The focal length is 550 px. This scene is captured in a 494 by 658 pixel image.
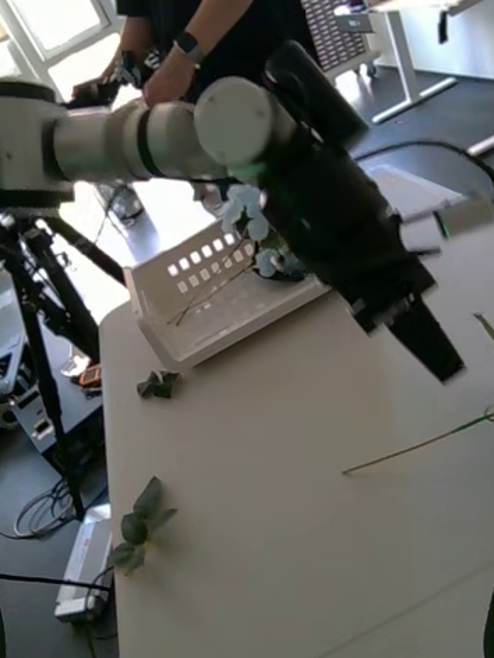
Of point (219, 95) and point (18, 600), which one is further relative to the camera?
point (18, 600)

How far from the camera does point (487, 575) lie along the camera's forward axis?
470 millimetres

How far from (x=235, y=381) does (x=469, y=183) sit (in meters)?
2.123

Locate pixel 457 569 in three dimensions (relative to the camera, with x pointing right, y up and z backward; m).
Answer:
(0.183, -0.211, -0.483)

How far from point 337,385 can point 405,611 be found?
1.001ft

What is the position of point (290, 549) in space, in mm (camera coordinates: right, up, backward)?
(45, -227, -564)

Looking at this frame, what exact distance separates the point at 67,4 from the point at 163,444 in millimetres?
4457

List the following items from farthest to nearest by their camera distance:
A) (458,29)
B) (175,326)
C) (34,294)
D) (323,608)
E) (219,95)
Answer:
(458,29) > (34,294) > (175,326) > (323,608) > (219,95)

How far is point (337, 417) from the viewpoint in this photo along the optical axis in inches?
26.88

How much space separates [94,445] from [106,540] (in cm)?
51.4

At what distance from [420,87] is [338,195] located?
371.3 cm

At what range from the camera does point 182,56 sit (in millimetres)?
1259

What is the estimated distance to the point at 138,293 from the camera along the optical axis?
36.98 inches

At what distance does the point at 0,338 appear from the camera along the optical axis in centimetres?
326.1

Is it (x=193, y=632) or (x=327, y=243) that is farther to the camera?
(x=193, y=632)

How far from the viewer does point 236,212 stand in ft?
3.056

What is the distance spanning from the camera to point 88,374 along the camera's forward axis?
83.21 inches

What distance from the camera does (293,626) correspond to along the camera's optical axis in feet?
1.648

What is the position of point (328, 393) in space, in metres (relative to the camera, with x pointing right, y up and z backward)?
(0.106, -0.084, -0.720)

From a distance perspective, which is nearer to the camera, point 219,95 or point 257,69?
point 219,95

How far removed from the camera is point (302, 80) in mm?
429

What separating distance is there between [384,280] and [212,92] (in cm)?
19.4

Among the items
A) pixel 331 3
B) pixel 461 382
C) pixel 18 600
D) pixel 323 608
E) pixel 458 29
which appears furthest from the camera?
pixel 331 3
